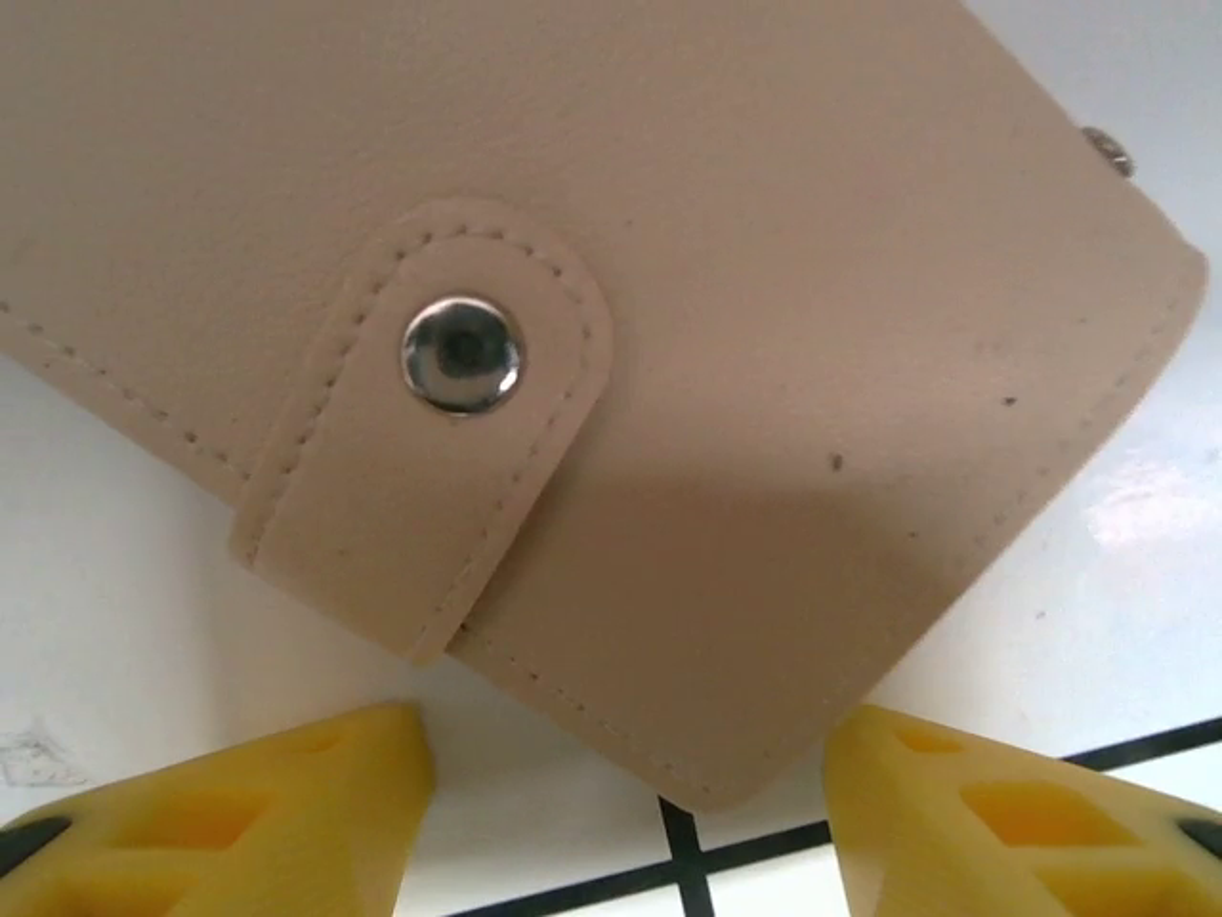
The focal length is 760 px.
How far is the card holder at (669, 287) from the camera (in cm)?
6.7
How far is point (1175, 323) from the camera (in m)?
0.064
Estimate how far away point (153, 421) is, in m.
0.065
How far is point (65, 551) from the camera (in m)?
0.082
